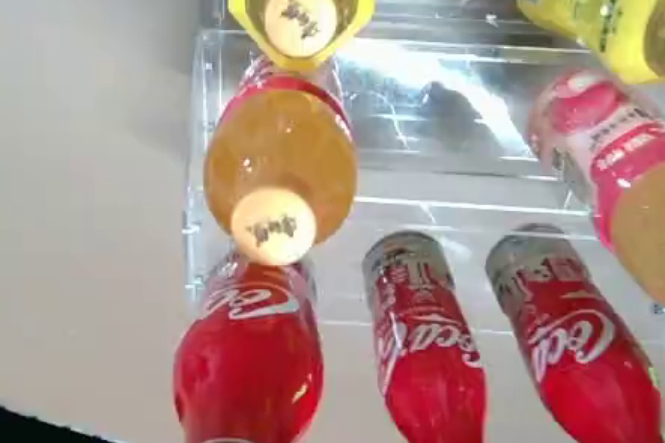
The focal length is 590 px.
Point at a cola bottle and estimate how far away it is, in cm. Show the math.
Position in the image: (248, 369)
Endpoints: (180, 417), (307, 425)
Span in pixels = sqrt((307 - 180)^2 + (425 - 417)^2) = 127 px
True span: about 3.5 cm
Depth = focal length * true span / span in pixels = 590 * 3.5 / 127 = 16.3 cm
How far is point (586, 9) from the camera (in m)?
0.312
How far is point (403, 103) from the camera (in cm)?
46.3
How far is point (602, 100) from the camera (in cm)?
32.6
